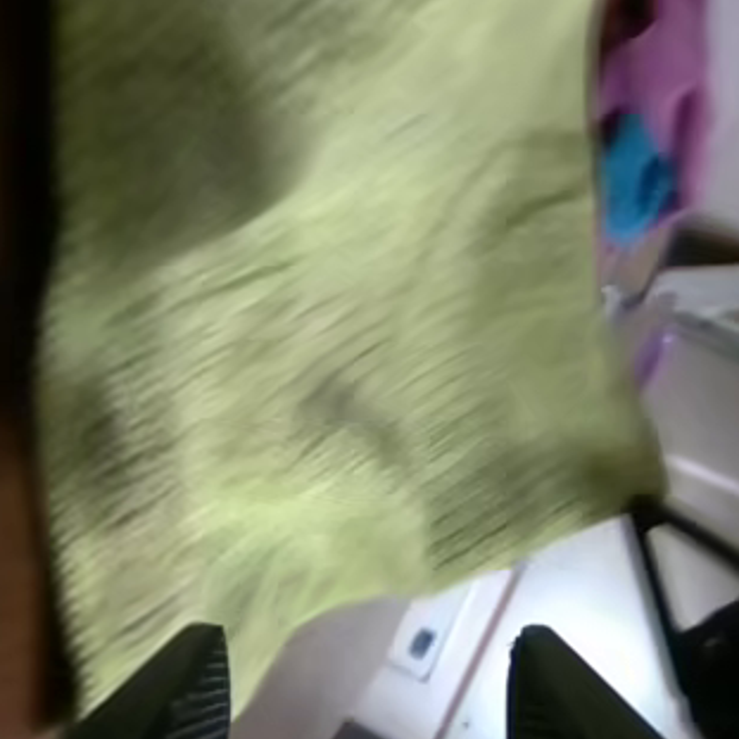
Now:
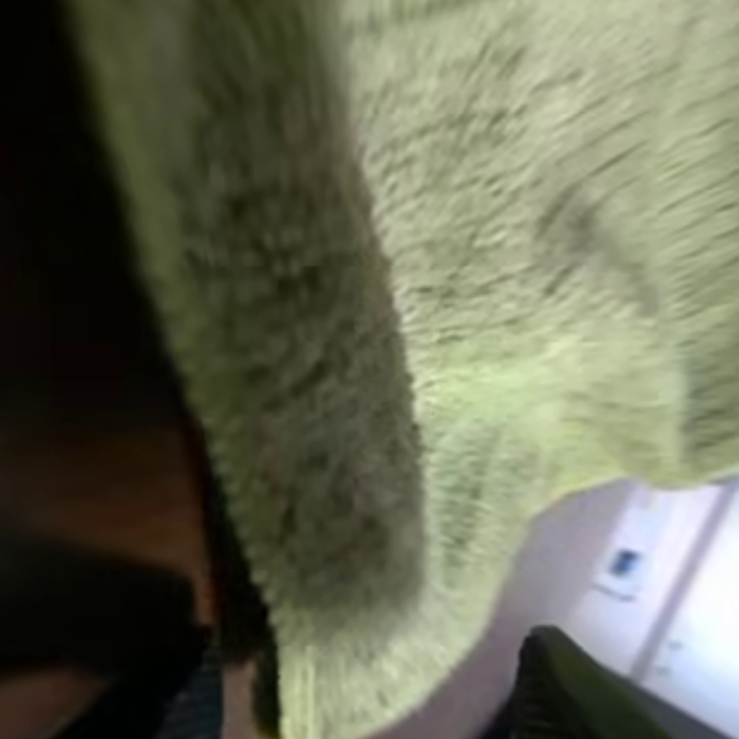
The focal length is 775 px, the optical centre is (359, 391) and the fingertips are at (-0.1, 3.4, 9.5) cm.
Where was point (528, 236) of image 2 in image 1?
[290, 415]
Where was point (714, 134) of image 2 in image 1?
[446, 325]
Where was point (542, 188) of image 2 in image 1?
[304, 381]
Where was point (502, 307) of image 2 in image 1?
[269, 462]
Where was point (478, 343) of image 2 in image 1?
[252, 486]
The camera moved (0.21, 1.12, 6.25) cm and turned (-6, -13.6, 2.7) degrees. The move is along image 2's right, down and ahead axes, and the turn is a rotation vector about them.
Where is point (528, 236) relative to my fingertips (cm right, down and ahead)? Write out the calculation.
Match in image 1: (290, 415)
Lens distortion: small
With the camera's turn undone = (290, 415) rotated by (6, 13.6, -2.7) degrees = (474, 332)
Shift in y = 332 - 236 = 96 px
Pixels from centre = 332 - 391 = -59 px
Depth = (focal length · move down - pixels from centre · move ahead) / shift = (775 · 1.12 - (-59) · 6.25) / 96 = (868 - (-368.75)) / 96 = 1236.75 / 96 = 12.9 cm
Right of the camera = (x - centre x) · depth / focal length = (528 - 359) · 12.9 / 775 = 2.8 cm
Down from the camera = (y - centre y) · depth / focal length = (236 - 391) · 12.9 / 775 = -2.6 cm
Offset = (right, down, depth) - fingertips = (2.8, -2.6, 12.9) - (-0.1, 3.4, 9.5) = (2.9, -6.0, 3.4) cm
Would closing now pinch that exact spot? no
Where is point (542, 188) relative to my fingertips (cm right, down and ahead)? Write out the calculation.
Match in image 1: (304, 381)
Lens distortion: small
With the camera's turn undone = (304, 381) rotated by (6, 13.6, -2.7) degrees = (487, 297)
Shift in y = 297 - 188 = 109 px
Pixels from centre = 297 - 391 = -94 px
Depth = (focal length · move down - pixels from centre · move ahead) / shift = (775 · 1.12 - (-94) · 6.25) / 109 = (868 - (-587.5)) / 109 = 1455.5 / 109 = 13.4 cm
Right of the camera = (x - centre x) · depth / focal length = (542 - 359) · 13.4 / 775 = 3.2 cm
Down from the camera = (y - centre y) · depth / focal length = (188 - 391) · 13.4 / 775 = -3.5 cm
Offset = (right, down, depth) - fingertips = (3.2, -3.5, 13.4) - (-0.1, 3.4, 9.5) = (3.3, -6.9, 3.9) cm
Would closing now pinch that exact spot? no
